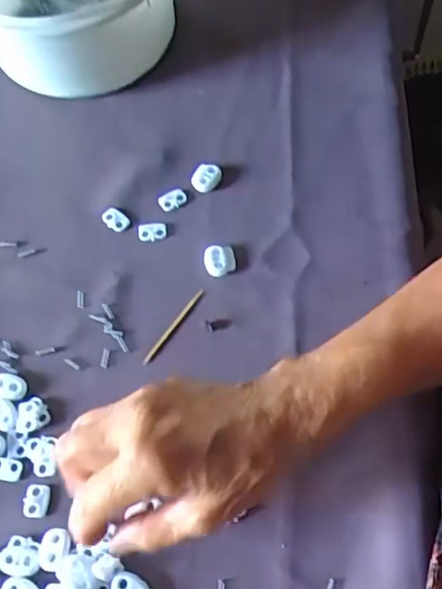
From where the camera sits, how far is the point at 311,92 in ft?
1.492

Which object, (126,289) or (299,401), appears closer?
(299,401)

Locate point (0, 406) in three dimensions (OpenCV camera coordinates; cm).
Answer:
(-13.1, 6.8, 37.7)

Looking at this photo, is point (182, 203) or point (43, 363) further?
point (182, 203)

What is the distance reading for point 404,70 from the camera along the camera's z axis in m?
0.848

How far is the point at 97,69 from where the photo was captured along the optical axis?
0.467m

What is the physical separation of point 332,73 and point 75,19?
178 millimetres

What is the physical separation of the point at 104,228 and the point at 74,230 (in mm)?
21

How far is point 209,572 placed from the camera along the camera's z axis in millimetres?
322

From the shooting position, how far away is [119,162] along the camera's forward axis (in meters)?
0.466

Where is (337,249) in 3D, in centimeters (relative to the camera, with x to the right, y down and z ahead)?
(7.8, -2.9, 41.2)

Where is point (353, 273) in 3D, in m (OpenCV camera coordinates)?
(0.086, -0.013, 0.403)

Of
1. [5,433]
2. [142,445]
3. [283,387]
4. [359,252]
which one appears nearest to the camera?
[142,445]

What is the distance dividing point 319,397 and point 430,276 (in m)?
0.092

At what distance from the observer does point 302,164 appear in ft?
1.453

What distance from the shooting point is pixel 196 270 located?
0.412 metres

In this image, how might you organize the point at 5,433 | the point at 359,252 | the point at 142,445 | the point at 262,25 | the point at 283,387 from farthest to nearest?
1. the point at 262,25
2. the point at 359,252
3. the point at 5,433
4. the point at 283,387
5. the point at 142,445

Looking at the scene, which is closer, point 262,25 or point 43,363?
point 43,363

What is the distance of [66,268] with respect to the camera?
0.428m

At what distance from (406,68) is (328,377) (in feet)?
2.245

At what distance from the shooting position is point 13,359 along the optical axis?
1.292 ft

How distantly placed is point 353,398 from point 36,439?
19.2cm

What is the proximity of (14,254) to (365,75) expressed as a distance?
28.3 centimetres
